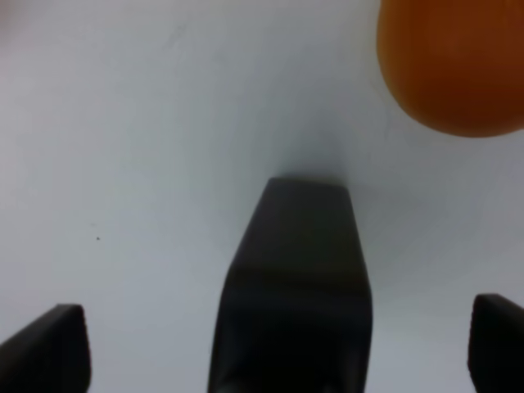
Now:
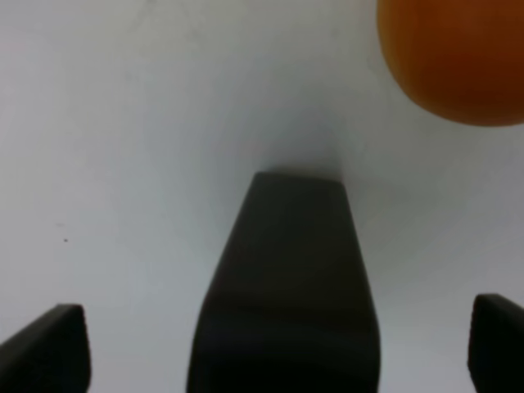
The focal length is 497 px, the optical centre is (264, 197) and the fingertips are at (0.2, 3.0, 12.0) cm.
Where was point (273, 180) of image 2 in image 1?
[285, 184]
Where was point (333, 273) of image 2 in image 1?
[334, 253]
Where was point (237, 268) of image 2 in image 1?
[253, 248]
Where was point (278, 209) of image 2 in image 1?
[289, 206]
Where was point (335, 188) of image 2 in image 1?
[340, 192]
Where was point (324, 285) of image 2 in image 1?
[326, 261]
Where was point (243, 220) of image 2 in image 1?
[257, 214]
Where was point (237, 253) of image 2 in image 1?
[253, 238]
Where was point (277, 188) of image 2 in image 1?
[288, 191]
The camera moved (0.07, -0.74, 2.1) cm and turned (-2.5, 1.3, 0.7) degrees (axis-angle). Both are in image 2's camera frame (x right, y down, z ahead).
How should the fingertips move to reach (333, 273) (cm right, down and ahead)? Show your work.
In image 1: (334, 253)
Lens distortion: small
Without the rotation = (334, 253) rotated by (2.5, -1.3, -0.7) degrees = (323, 230)
Shift in y = 230 - 273 = -43 px
Pixels from centre = 230 - 197 = 33 px
Depth = (focal length * move down - pixels from centre * move ahead) / shift = (497 * (-0.74) - 33 * 2.1) / (-43) = (-367.78 - 69.3) / (-43) = -437.08 / (-43) = 10.2 cm
Right of the camera = (x - centre x) * depth / focal length = (333 - 264) * 10.2 / 497 = 1.4 cm
Down from the camera = (y - centre y) * depth / focal length = (273 - 197) * 10.2 / 497 = 1.6 cm
From the fingertips = (right, down, depth) - fingertips = (1.4, 1.6, 10.2) - (0.2, 3.0, 12.0) = (1.2, -1.4, -1.8) cm
Between the fingers? no
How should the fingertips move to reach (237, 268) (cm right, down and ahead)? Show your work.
In image 1: (253, 248)
Lens distortion: small
Without the rotation = (253, 248) rotated by (2.5, -1.3, -0.7) degrees = (242, 226)
Shift in y = 226 - 268 = -42 px
Pixels from centre = 226 - 197 = 29 px
Depth = (focal length * move down - pixels from centre * move ahead) / shift = (497 * (-0.74) - 29 * 2.1) / (-42) = (-367.78 - 60.9) / (-42) = -428.68 / (-42) = 10.2 cm
Right of the camera = (x - centre x) * depth / focal length = (237 - 264) * 10.2 / 497 = -0.6 cm
Down from the camera = (y - centre y) * depth / focal length = (268 - 197) * 10.2 / 497 = 1.5 cm
From the fingertips = (right, down, depth) - fingertips = (-0.6, 1.5, 10.2) - (0.2, 3.0, 12.0) = (-0.8, -1.5, -1.8) cm
Between the fingers? no
